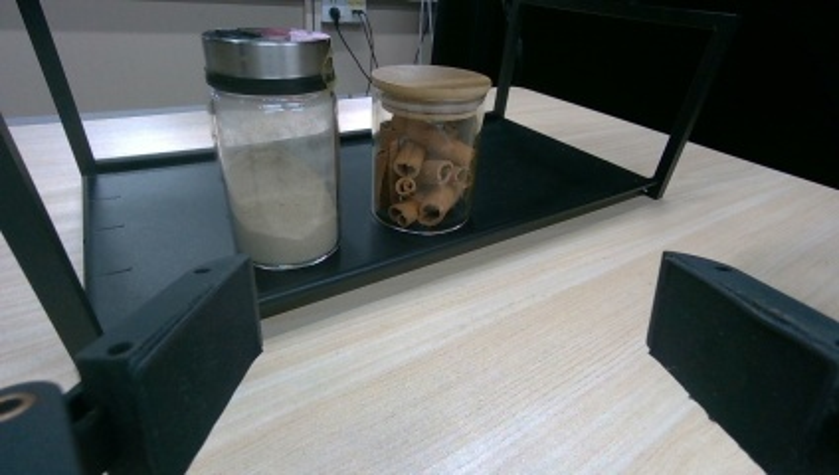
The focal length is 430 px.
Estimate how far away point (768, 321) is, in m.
0.07
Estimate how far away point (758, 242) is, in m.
0.38
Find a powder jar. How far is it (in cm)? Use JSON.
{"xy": [274, 149], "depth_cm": 22.9}
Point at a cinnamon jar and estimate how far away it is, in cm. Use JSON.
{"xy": [426, 149], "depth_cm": 29.5}
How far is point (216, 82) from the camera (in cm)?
21.1
